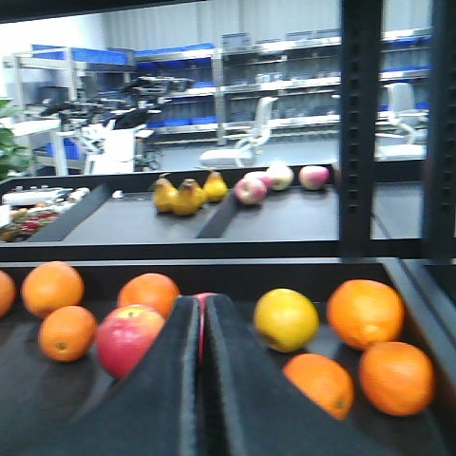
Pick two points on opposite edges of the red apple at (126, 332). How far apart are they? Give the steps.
True size ≈ 9.1 cm
Edge pixels: (101, 365), (148, 306)
Apparent size = √((148 − 101)² + (365 − 306)²) = 75 px
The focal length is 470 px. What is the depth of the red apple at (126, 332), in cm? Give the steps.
Distance from the camera = focal length × true size ÷ apparent size = 470 × 9.1 ÷ 75 = 57.0 cm
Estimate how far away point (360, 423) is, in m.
0.50
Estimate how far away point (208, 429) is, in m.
0.10
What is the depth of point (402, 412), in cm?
49.3
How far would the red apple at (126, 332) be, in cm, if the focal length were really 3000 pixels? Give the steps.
Distance from the camera = focal length × true size ÷ apparent size = 3000 × 9.1 ÷ 75 = 364.0 cm
